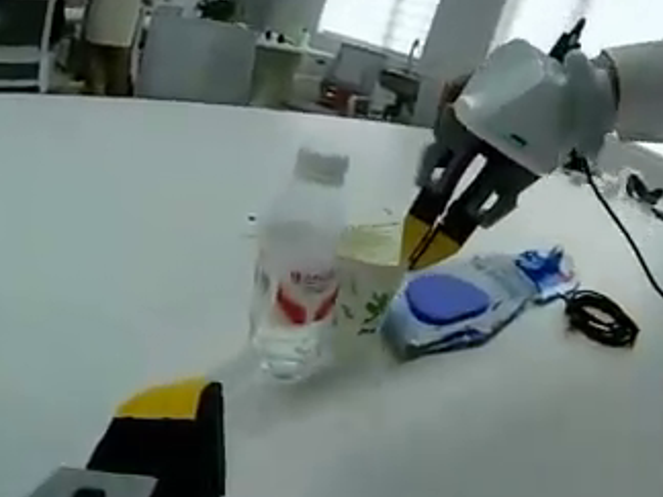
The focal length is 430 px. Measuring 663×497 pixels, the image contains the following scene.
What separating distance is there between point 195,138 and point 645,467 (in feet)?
2.670

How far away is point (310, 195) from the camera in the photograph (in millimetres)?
258

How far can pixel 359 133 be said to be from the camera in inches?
42.93

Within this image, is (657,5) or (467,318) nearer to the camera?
(467,318)

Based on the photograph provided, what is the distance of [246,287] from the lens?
417 mm

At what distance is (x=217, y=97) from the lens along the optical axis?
5.170 ft

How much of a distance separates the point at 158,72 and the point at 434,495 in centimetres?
160.5

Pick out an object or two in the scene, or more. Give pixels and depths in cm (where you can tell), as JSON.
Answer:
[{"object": "pale cream paper cup", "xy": [373, 273], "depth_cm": 31.4}, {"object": "clear plastic water bottle", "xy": [299, 266]}, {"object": "soft blue-and-white plastic packet", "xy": [451, 309], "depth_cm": 43.4}, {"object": "coiled black cable", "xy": [598, 315]}, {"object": "white round-edged table", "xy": [46, 240]}]

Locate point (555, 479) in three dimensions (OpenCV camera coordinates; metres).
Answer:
(0.153, 0.182, 0.260)

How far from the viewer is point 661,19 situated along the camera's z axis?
1699mm

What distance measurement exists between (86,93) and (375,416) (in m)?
2.858

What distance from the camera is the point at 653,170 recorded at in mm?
1916

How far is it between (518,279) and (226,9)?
3.608m

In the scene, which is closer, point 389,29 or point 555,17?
point 555,17

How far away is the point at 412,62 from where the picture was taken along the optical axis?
3.328 meters

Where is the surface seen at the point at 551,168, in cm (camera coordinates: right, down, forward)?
(12.2, -4.4, 21.5)

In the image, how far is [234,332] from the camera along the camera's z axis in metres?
0.357

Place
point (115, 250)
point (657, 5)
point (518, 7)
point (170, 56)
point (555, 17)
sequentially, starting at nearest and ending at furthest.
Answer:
point (115, 250) < point (170, 56) < point (657, 5) < point (555, 17) < point (518, 7)
